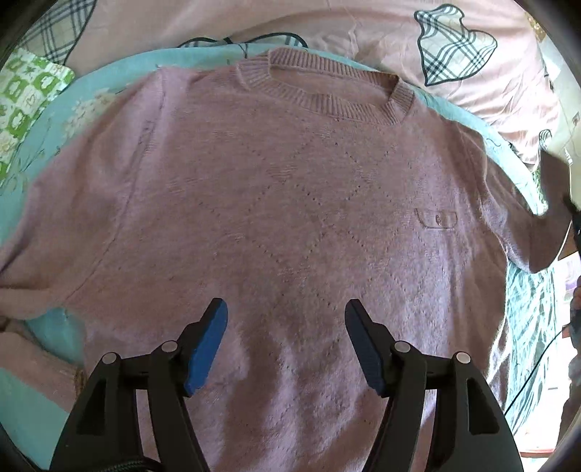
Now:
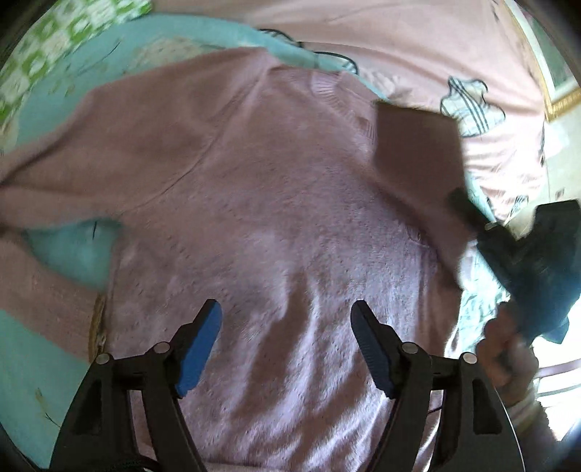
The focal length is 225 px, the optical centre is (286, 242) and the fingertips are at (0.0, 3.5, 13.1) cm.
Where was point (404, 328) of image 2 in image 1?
[432, 345]
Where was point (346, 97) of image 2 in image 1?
[290, 76]
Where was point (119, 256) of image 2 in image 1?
[85, 333]
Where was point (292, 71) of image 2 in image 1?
[212, 75]
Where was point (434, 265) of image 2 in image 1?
[467, 250]
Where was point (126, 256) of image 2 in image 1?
[89, 333]
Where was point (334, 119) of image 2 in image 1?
[277, 108]
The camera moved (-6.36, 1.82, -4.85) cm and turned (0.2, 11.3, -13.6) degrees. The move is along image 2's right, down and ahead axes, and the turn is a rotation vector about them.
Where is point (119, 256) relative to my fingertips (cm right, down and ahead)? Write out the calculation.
Match in image 1: (85, 333)
Lens distortion: too large to triangulate
Depth ≈ 12.4 cm
Right of the camera ≈ -11.6 cm
Down from the camera ≈ 0.9 cm
From the fingertips = (right, down, depth) - fingertips = (-11.6, 0.9, 12.4) - (0.0, 3.5, 13.1) = (-11.6, -2.6, -0.7) cm
If I closed now, would that point be between the fingertips? no
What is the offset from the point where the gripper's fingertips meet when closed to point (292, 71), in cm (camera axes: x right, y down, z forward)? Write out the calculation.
Match in image 1: (212, 75)
Lens distortion: too large to triangulate
Depth ≈ 19.4 cm
Right of the camera ≈ 0.6 cm
Down from the camera ≈ -18.8 cm
From the fingertips = (right, down, depth) - fingertips = (0.6, -18.8, 19.4) - (0.0, 3.5, 13.1) = (0.6, -22.3, 6.3) cm
If I closed now, would that point be between the fingertips? no
